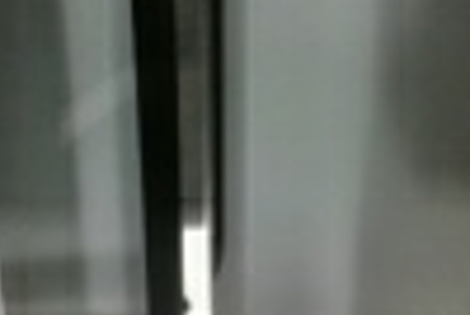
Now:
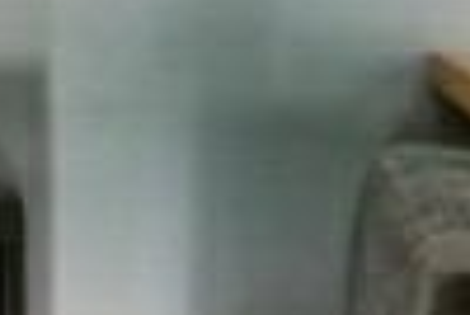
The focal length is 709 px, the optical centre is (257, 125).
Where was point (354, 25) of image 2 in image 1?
out of view
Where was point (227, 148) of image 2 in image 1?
out of view
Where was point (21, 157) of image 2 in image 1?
out of view
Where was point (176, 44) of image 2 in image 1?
out of view
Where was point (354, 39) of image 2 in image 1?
out of view
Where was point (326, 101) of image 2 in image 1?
out of view
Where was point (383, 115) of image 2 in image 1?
out of view
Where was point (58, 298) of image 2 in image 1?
out of view
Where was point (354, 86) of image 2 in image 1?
out of view
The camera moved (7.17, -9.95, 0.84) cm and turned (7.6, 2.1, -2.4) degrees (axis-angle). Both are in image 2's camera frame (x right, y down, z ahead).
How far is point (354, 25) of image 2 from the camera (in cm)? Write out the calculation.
Same point in image 1: out of view, so can't triangulate
Depth by eye ≈ 27.8 cm
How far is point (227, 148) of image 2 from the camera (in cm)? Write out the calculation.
Same point in image 1: out of view, so can't triangulate
Depth by eye ≈ 28.9 cm
